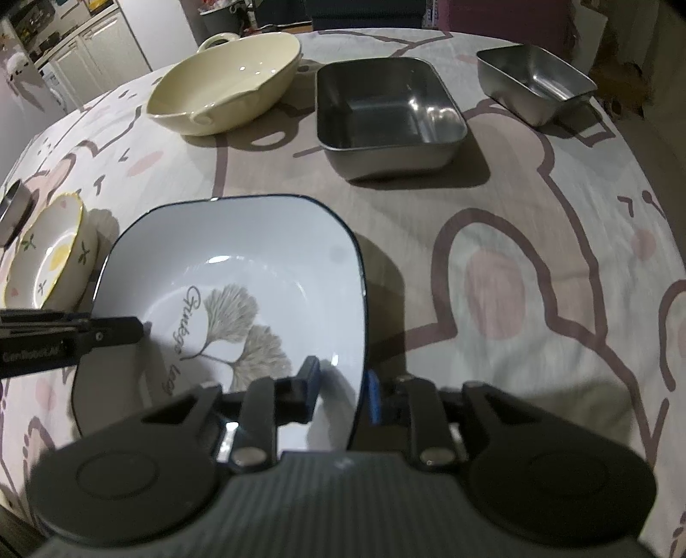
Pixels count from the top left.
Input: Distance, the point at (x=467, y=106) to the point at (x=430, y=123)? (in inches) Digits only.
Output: 3.1
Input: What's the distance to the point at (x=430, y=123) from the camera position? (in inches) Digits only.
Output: 10.5
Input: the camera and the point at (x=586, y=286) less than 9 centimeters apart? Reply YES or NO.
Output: NO
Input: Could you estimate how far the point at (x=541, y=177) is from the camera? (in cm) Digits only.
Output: 24.8
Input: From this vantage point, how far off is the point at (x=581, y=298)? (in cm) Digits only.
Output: 20.1
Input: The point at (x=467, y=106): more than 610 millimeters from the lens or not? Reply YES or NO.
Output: NO
